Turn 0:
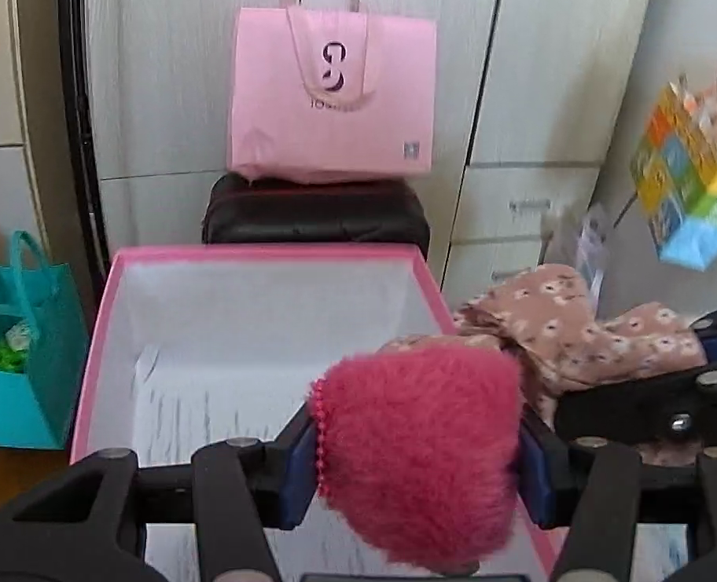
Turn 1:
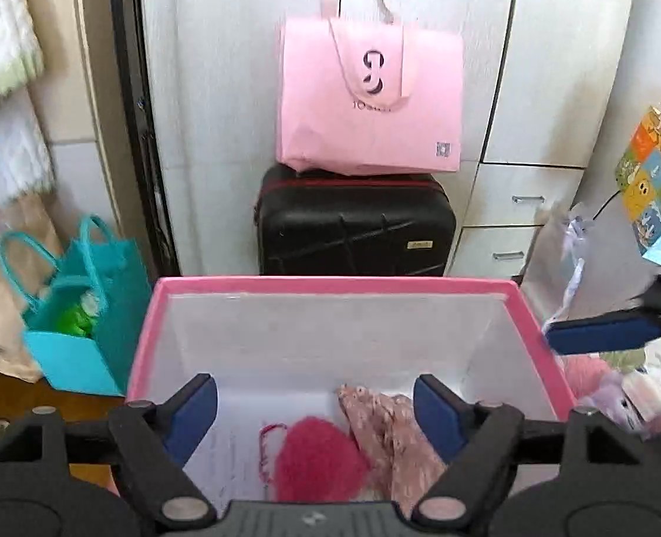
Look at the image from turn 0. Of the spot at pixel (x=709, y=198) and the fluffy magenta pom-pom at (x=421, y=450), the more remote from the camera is the spot at pixel (x=709, y=198).
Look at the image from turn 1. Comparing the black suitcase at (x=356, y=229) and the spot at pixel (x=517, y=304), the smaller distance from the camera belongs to the spot at pixel (x=517, y=304).
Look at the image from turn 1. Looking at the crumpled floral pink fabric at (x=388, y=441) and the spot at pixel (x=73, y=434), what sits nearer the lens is the spot at pixel (x=73, y=434).
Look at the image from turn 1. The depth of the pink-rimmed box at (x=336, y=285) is 24 cm.
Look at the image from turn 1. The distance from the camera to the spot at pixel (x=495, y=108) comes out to 87 cm.
